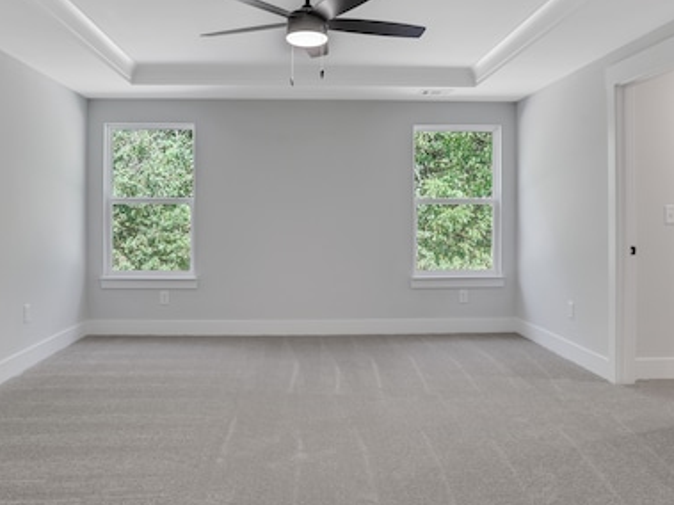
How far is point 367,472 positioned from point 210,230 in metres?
3.50

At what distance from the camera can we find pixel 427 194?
19.5 feet

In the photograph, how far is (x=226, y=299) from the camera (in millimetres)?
5775

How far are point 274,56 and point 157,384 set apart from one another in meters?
2.56

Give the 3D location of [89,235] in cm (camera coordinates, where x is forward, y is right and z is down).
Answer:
(567, -232, -16)

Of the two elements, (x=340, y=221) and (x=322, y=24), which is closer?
(x=322, y=24)

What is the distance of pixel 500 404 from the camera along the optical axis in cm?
368

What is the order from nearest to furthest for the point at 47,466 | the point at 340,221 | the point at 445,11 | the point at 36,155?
the point at 47,466 < the point at 445,11 < the point at 36,155 < the point at 340,221

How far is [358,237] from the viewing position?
583 centimetres

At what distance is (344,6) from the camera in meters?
2.95

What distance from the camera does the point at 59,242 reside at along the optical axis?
16.5 ft

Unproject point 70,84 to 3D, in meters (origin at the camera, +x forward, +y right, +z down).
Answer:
(4.99, -2.24, -1.41)

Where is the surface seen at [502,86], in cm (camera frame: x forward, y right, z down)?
(519, 142, -143)

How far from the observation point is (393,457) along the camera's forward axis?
9.35ft

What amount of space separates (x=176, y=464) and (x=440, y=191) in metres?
3.96

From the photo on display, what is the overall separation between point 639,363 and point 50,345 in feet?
14.4

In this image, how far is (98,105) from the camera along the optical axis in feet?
18.4

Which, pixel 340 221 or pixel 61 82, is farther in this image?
pixel 340 221

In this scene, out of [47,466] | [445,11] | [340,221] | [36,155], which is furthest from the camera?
[340,221]

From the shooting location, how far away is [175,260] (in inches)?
228

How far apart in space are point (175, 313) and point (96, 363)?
1205 mm

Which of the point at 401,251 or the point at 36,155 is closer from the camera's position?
the point at 36,155

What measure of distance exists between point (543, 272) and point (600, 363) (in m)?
1.17
